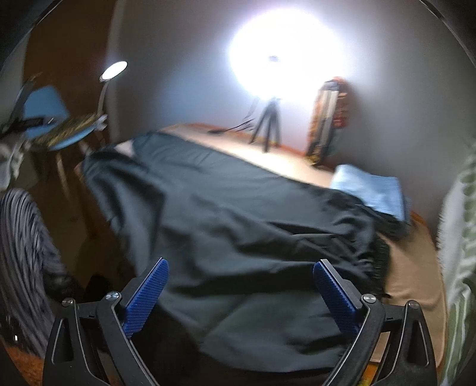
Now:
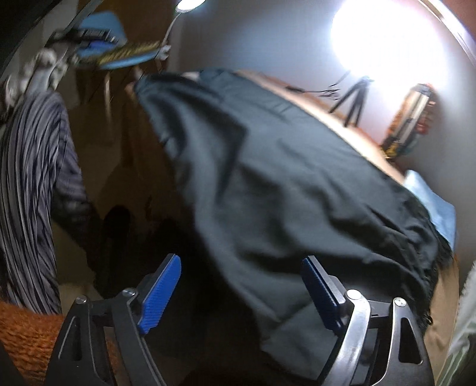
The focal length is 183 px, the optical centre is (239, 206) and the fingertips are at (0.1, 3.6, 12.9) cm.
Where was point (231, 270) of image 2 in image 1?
[165, 301]
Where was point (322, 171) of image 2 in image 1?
[228, 210]
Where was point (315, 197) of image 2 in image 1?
[221, 234]
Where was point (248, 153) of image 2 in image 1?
[166, 215]
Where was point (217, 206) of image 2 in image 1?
[151, 262]
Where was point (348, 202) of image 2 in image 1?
[253, 227]
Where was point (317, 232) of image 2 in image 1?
[224, 260]
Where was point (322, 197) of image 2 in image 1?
[227, 232]
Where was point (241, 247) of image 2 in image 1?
[169, 285]
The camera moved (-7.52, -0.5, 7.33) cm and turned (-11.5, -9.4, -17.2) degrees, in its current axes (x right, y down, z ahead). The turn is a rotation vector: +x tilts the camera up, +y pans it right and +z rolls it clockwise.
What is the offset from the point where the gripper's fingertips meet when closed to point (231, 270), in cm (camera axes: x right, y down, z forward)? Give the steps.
In image 1: (165, 301)
Lens distortion: too large to triangulate
Estimated depth ≈ 15.0 cm
Right of the camera ≈ -0.8 cm
Down from the camera ≈ 5.5 cm
Offset = (right, down, depth) - fingertips = (-0.8, 5.5, 15.0) - (0.1, 3.6, 12.9) = (-0.9, 1.9, 2.1) cm
Would the fingertips close on that exact spot? no
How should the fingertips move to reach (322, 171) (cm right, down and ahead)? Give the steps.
In image 1: (228, 210)
Lens distortion: too large to triangulate
Estimated depth ≈ 22.8 cm
Right of the camera ≈ 11.3 cm
Down from the camera ≈ -4.8 cm
Offset = (right, down, depth) - fingertips = (11.3, -4.8, 22.8) - (0.1, 3.6, 12.9) = (11.2, -8.4, 9.9) cm
Would the fingertips close on that exact spot? no
